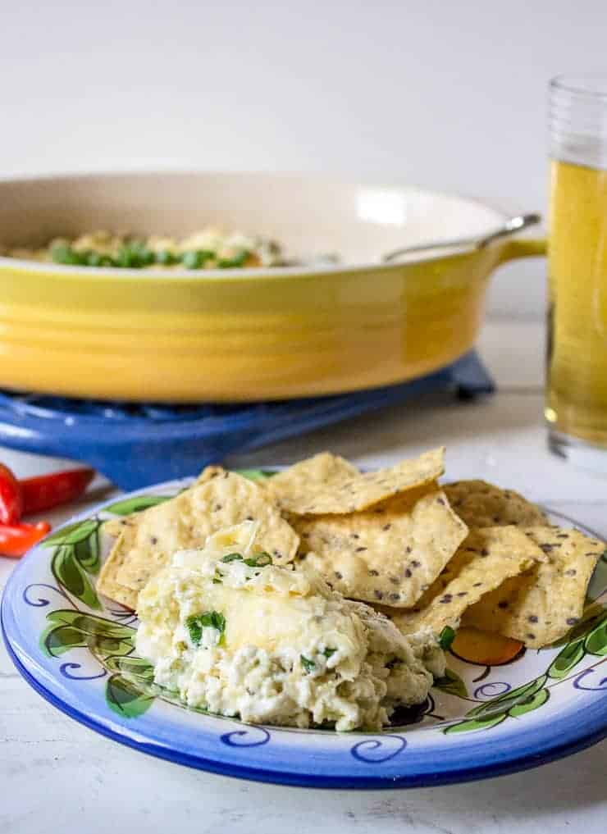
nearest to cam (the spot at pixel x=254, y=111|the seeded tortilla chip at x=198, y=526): the seeded tortilla chip at x=198, y=526
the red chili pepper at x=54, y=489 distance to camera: 0.72 meters
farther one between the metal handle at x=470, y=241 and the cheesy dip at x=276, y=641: the metal handle
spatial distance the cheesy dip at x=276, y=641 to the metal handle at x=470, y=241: 0.31 meters
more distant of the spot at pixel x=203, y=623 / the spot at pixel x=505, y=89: the spot at pixel x=505, y=89
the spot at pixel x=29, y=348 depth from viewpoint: 0.75 meters
